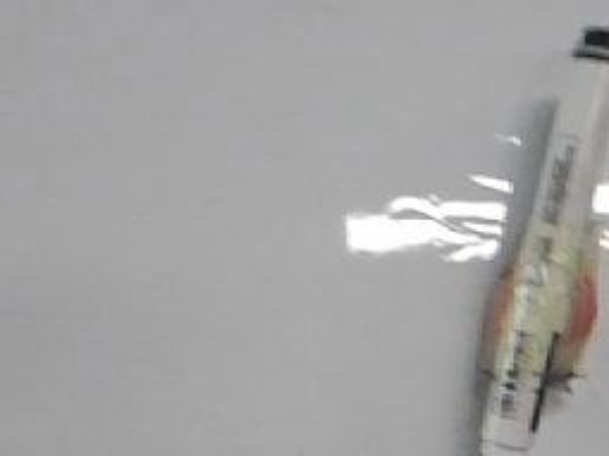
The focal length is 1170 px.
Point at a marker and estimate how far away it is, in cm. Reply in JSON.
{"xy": [543, 316], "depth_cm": 30.6}
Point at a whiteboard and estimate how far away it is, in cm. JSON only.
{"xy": [80, 187], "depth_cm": 31.4}
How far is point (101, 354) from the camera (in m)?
0.318
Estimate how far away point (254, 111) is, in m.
0.317
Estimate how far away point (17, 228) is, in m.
0.313
